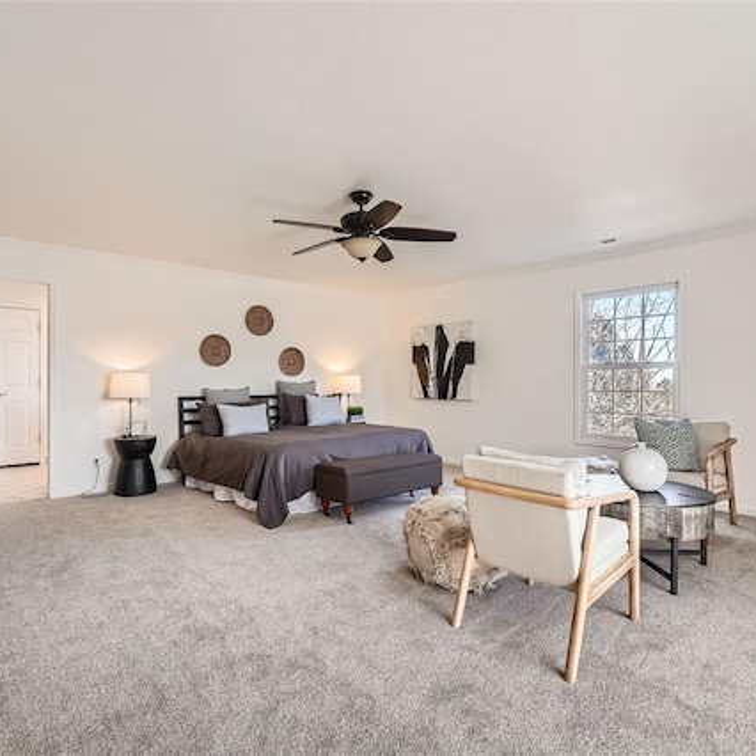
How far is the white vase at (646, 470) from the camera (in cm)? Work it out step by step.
Edges: (618, 468), (669, 468)
True size ≈ 29.8 cm
Size in the image = 669 - 618 = 51 px
Focal length ≈ 510 px
Distance from the camera = focal length · true size / size in the image = 510 · 29.8 / 51 = 298.0 cm
